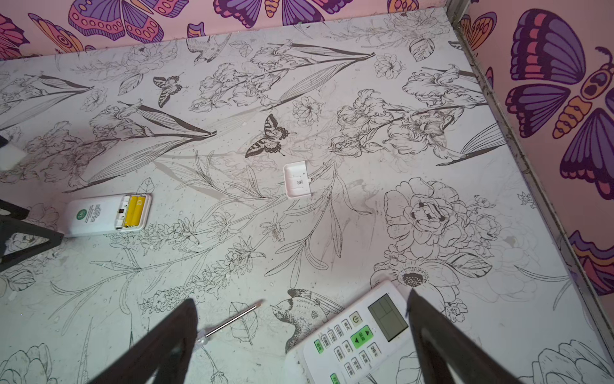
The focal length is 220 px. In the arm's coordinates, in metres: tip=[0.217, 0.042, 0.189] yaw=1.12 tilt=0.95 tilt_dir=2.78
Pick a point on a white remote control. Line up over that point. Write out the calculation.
White remote control: at (342, 352)
Going straight down, the gripper lands at: (320, 307)
Error right in the image ≈ 0.021 m
Error up in the image ≈ -0.040 m
Image right, in the arm's axes = (cos(yaw), sin(yaw)) = (cos(1.12), sin(1.12)) = (0.436, 0.900)
Image up, in the arm's axes = (-sin(yaw), cos(yaw)) = (-0.900, 0.436)
Move = error right × image right + error up × image up = 0.021 × (0.436, 0.900) + (-0.040) × (-0.900, 0.436) = (0.045, 0.001) m
New position = tip + move = (0.217, 0.042) + (0.045, 0.001) = (0.262, 0.043) m
Length of the move = √(0.045² + 0.001²) = 0.045 m
Already lined up (within 0.02 m)? 0.045 ≥ 0.02, so no
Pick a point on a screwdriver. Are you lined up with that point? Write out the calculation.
Screwdriver: at (203, 333)
Going straight down, the gripper lands at: (320, 307)
Error right in the image ≈ -0.138 m
Error up in the image ≈ -0.025 m
Image right, in the arm's axes = (cos(yaw), sin(yaw)) = (cos(1.12), sin(1.12)) = (0.436, 0.900)
Image up, in the arm's axes = (-sin(yaw), cos(yaw)) = (-0.900, 0.436)
Move = error right × image right + error up × image up = -0.138 × (0.436, 0.900) + (-0.025) × (-0.900, 0.436) = (-0.038, -0.135) m
New position = tip + move = (0.217, 0.042) + (-0.038, -0.135) = (0.179, -0.093) m
Length of the move = √((-0.038)² + (-0.135)²) = 0.140 m
Lined up (within 0.02 m)? 0.140 ≥ 0.02, so no
